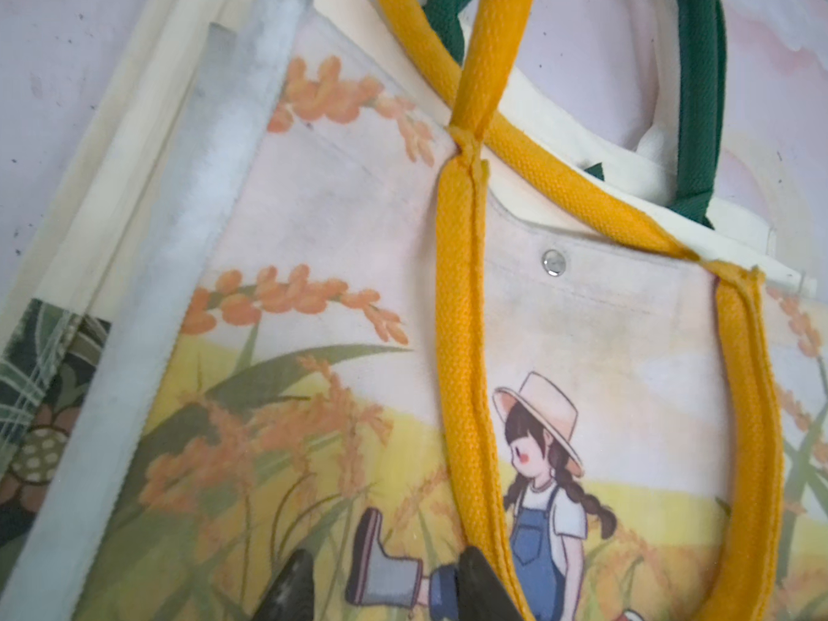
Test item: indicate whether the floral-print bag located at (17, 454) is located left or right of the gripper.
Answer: I'm going with left.
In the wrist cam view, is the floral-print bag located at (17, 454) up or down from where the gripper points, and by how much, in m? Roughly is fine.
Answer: I'd say 0.01m up.
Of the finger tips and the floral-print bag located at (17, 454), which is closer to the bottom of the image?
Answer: The finger tips are closer to the bottom edge than the floral-print bag located at (17, 454).
